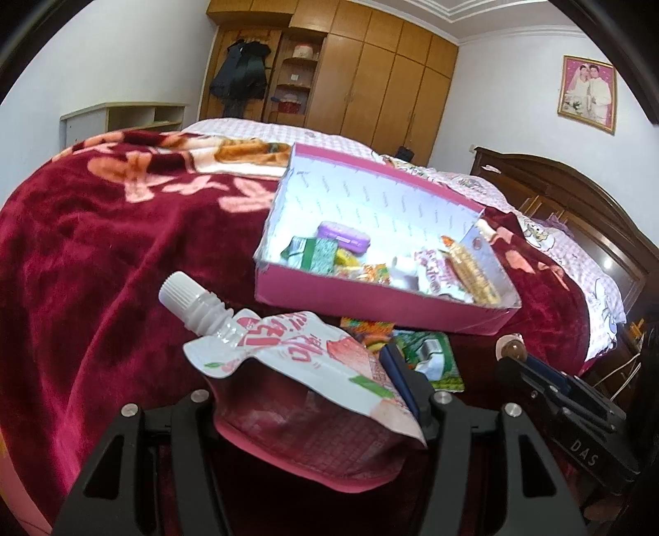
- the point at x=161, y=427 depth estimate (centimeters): 6.1
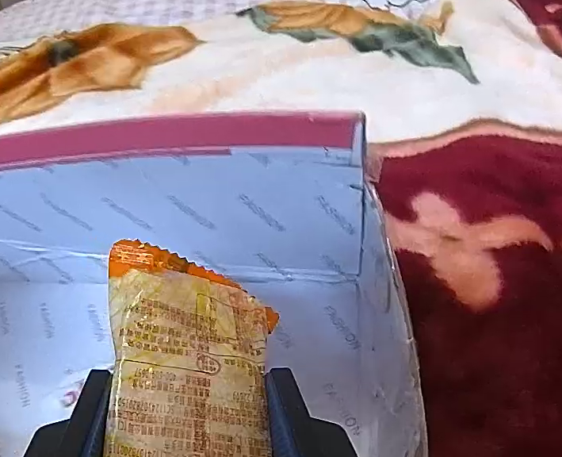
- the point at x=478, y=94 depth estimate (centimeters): 39.4
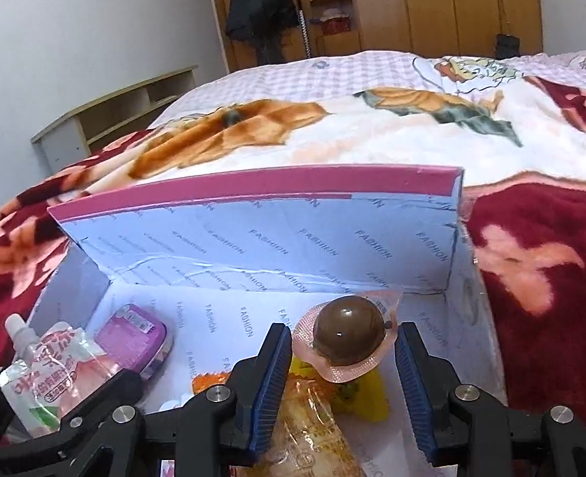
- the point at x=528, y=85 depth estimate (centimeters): 43.5
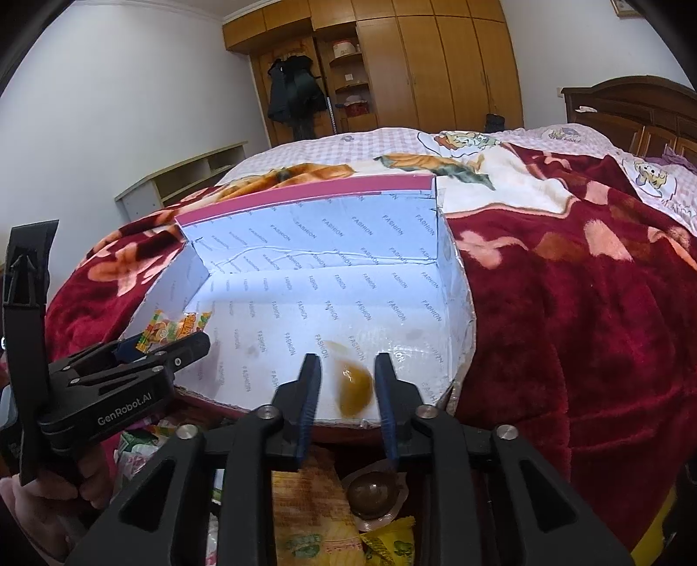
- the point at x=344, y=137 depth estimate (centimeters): 91.3
